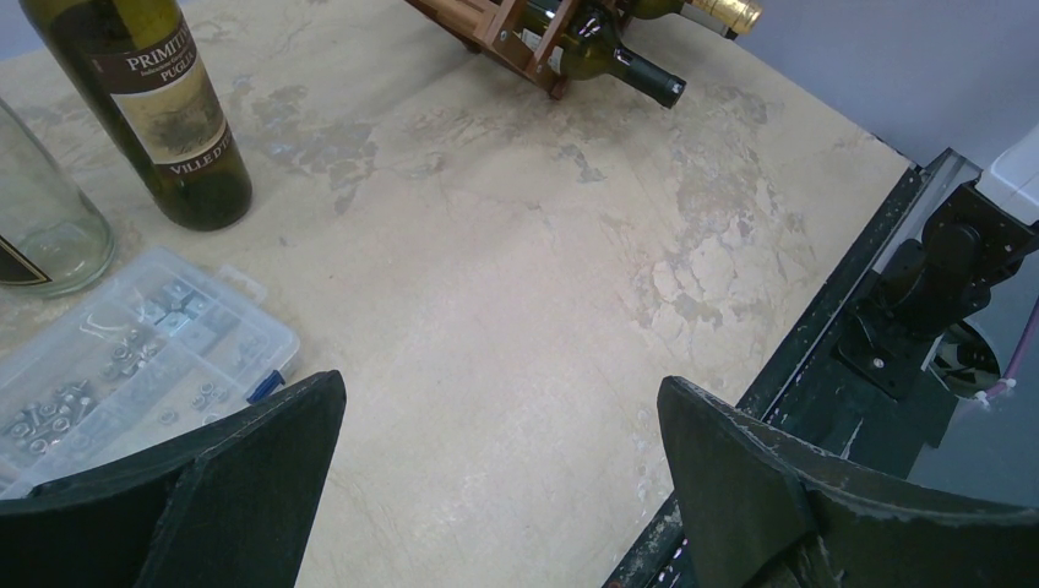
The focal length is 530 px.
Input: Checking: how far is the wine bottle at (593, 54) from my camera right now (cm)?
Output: about 51.2 centimeters
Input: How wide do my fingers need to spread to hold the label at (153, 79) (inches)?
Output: about 2.2 inches
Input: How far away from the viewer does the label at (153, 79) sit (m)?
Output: about 0.318 meters
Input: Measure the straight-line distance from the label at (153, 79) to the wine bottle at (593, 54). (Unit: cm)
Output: about 36.6 centimeters
